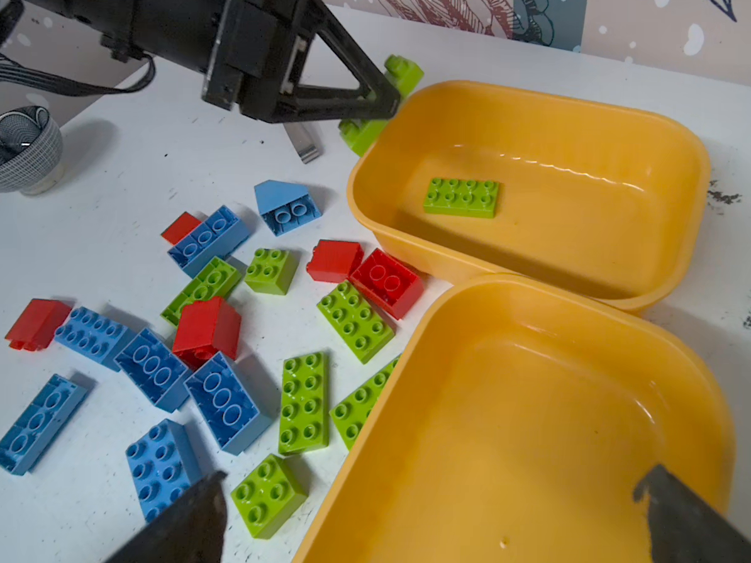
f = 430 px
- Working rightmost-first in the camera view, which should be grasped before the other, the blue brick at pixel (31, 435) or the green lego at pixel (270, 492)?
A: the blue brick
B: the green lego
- B
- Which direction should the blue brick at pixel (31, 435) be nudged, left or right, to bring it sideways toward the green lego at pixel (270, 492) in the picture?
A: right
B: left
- A
